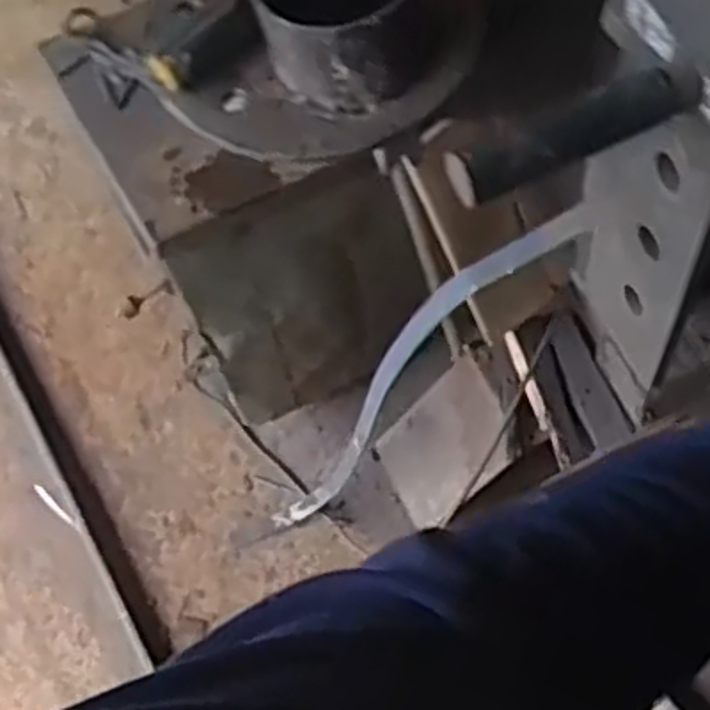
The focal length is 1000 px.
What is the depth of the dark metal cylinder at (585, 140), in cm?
59.5
